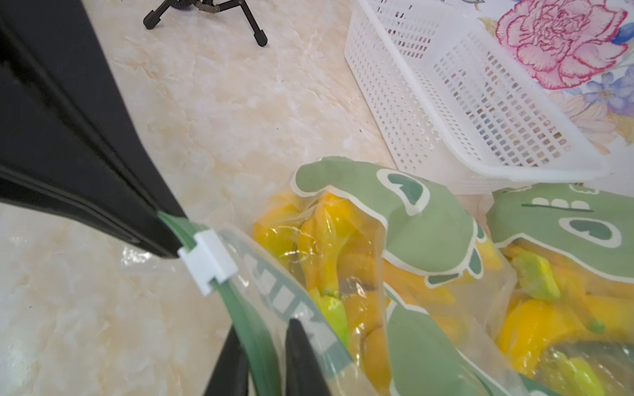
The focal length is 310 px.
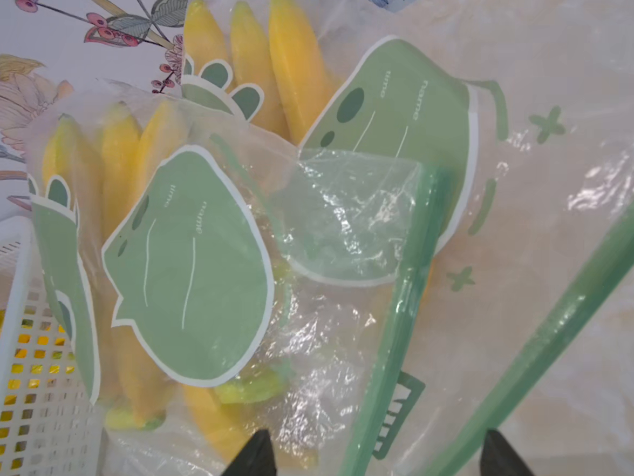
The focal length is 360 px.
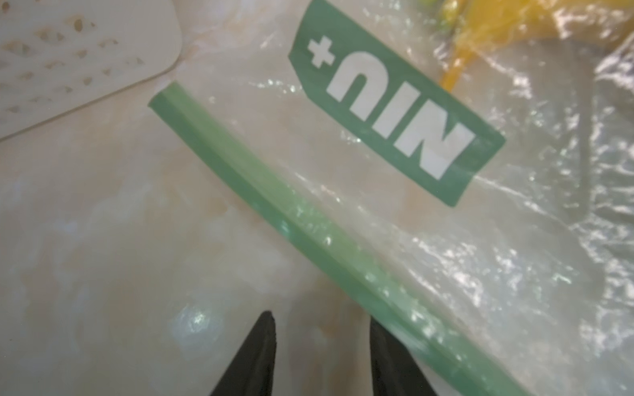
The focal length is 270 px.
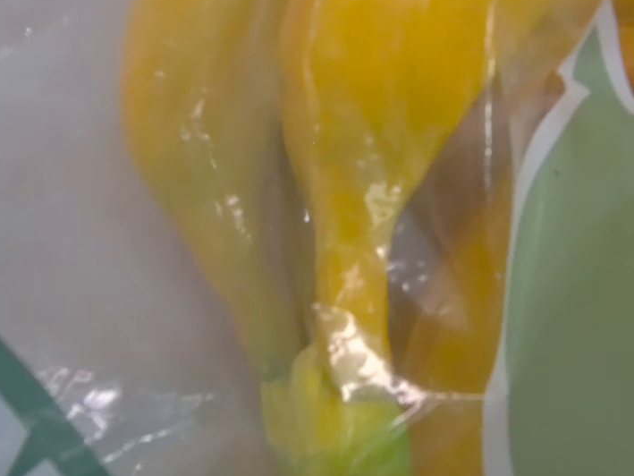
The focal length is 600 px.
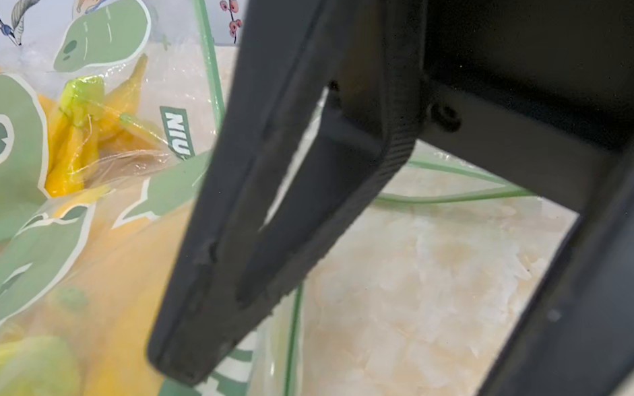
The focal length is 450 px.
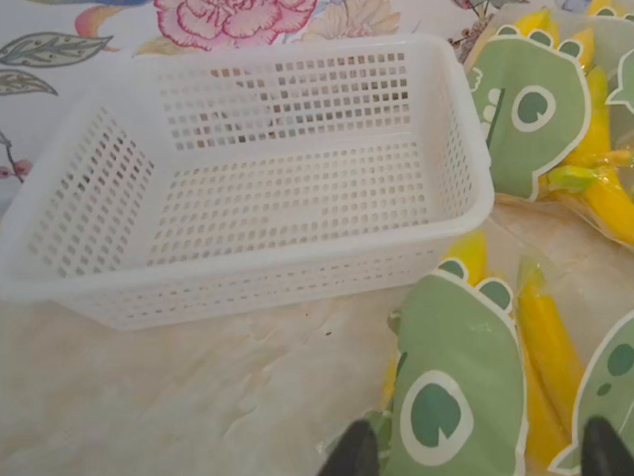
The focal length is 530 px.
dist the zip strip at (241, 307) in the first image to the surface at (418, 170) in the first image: 348 mm
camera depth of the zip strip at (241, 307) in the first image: 84 mm
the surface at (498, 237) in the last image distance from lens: 489 mm
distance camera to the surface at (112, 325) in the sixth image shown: 496 mm
